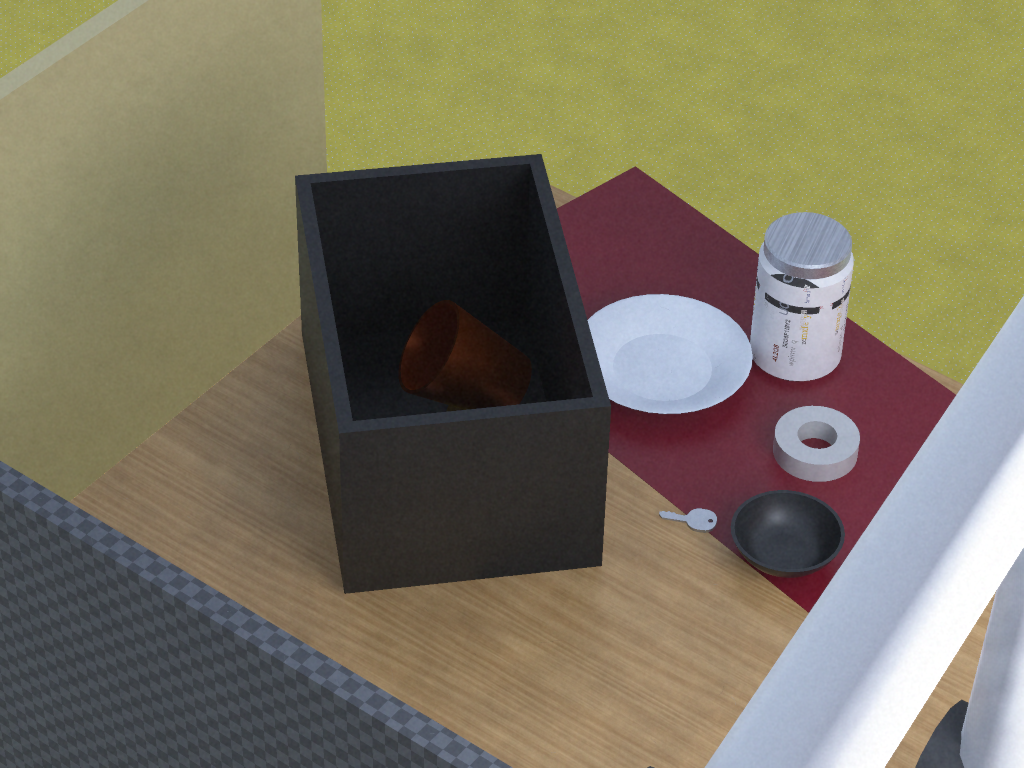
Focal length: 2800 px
Operator: What's the depth of the plate at [669, 353] in this frame?
Robot: 234 cm
Operator: Nearer to camera: the jar at [801, 296], or pixel [1008, 578]?
Robot: pixel [1008, 578]
Operator: Under 100 cm from the camera, the bowl at [787, 533]?
Robot: no
Operator: What is the depth value of pixel [790, 282]?
Robot: 224 cm
